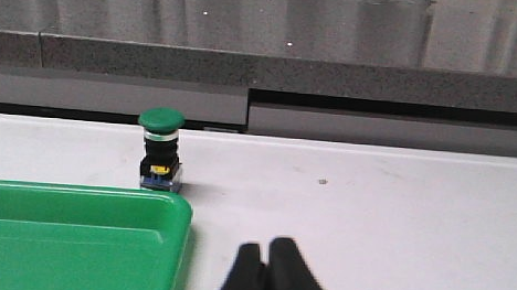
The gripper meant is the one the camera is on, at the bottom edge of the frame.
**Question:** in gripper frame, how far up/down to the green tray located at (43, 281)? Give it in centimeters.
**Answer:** Down 16.3 centimetres.

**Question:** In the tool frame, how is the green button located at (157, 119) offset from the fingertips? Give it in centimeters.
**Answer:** Left 9.3 centimetres, then down 8.0 centimetres, then forward 34.4 centimetres.

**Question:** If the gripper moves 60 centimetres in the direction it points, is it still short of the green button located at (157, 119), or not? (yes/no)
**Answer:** No.

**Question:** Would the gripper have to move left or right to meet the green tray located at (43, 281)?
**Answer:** Left.

